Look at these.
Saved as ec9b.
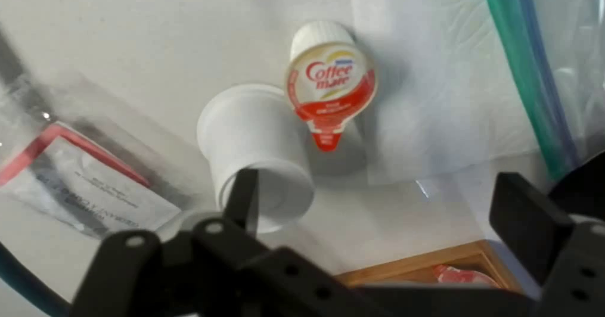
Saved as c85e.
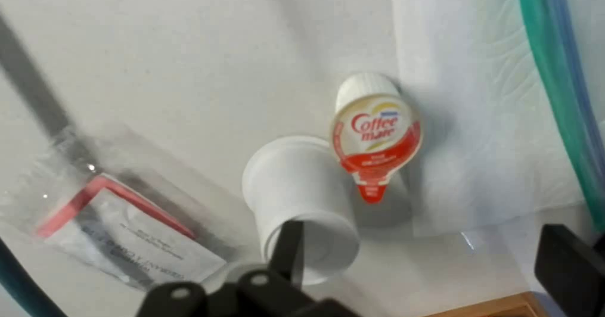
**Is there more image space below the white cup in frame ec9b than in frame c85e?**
Yes

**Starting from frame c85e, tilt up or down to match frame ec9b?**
Down

